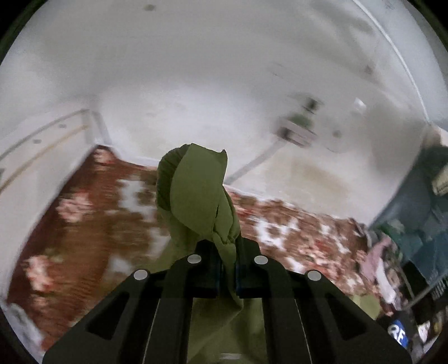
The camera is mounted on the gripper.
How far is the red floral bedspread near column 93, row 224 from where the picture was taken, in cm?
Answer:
43.6 centimeters.
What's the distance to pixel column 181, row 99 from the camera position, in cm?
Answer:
63.4 centimeters.
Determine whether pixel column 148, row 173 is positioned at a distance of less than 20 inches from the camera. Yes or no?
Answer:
No.
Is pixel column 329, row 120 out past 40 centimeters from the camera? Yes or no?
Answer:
Yes.
